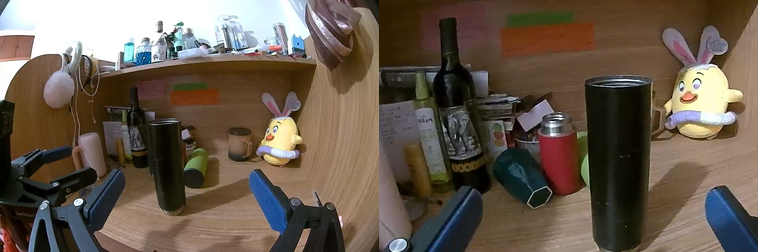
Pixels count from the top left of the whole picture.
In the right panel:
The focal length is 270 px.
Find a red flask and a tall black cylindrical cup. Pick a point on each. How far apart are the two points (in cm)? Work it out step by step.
Red flask: pixel (558, 153), depth ≈ 40.1 cm
Tall black cylindrical cup: pixel (618, 164), depth ≈ 24.4 cm
Gap in the image plane ≈ 7.8 cm
Depth gap = 40.1 − 24.4 = 15.7 cm
Total distance = √(gap in the image plane² + depth gap²) = √(7.8² + 15.7²) = 17.5 cm
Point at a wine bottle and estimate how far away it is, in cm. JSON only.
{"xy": [459, 109], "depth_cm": 37.1}
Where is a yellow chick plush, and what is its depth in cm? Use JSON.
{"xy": [702, 103], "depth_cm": 56.7}
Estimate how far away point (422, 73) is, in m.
0.37
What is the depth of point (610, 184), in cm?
25.3
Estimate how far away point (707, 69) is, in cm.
58.5
